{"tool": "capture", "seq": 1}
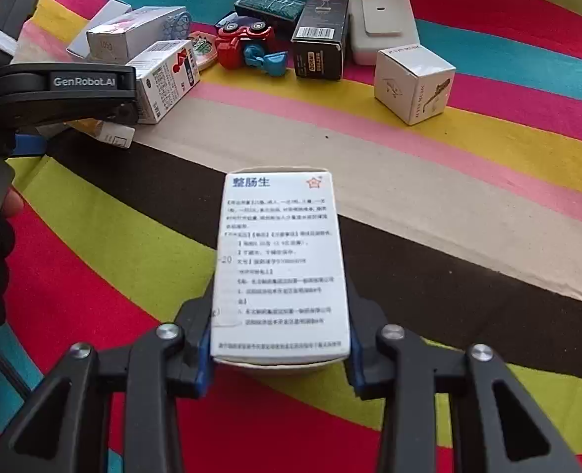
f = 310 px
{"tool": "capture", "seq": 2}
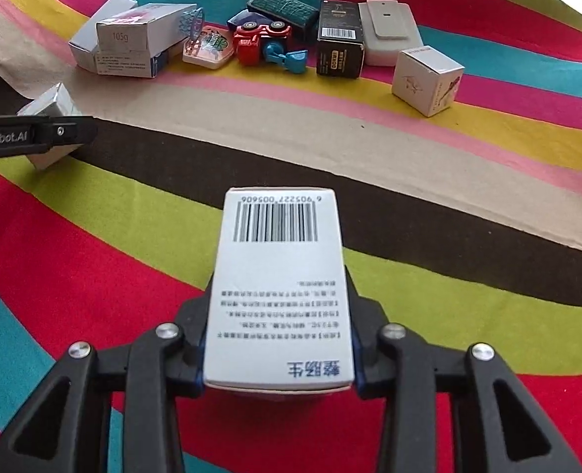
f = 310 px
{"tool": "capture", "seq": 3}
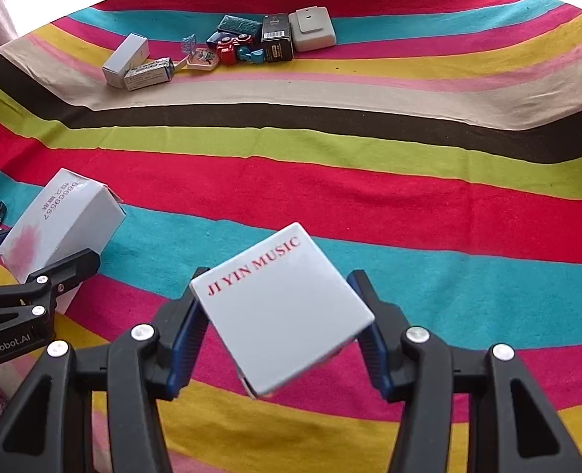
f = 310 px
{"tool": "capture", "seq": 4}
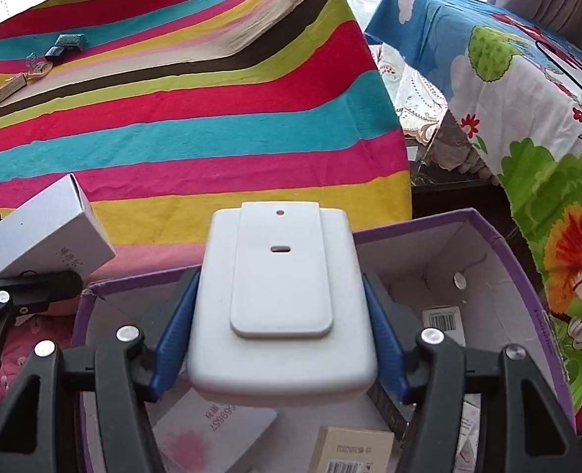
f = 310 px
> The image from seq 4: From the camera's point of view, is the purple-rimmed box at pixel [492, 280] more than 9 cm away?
yep
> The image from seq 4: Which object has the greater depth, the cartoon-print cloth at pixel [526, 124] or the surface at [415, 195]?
the surface at [415, 195]
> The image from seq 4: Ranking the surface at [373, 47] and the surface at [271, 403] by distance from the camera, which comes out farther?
the surface at [373, 47]
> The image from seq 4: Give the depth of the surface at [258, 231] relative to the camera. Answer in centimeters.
11.9 cm
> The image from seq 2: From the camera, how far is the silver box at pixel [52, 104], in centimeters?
13.6 cm
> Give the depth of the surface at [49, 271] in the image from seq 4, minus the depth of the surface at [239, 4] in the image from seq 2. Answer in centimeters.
-14.5 cm
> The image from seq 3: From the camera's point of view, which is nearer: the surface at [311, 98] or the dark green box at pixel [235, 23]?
the surface at [311, 98]
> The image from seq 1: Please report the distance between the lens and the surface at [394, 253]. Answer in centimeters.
13.8 cm
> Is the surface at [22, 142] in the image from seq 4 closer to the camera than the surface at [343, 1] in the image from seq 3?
yep
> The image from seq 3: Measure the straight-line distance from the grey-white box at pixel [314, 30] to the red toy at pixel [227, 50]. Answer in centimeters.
12.9 cm
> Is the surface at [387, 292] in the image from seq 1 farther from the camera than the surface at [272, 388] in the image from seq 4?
yep
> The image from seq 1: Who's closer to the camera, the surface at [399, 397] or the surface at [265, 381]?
the surface at [399, 397]
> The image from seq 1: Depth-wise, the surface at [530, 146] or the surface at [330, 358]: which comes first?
the surface at [330, 358]
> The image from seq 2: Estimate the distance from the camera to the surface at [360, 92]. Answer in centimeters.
22.1 cm
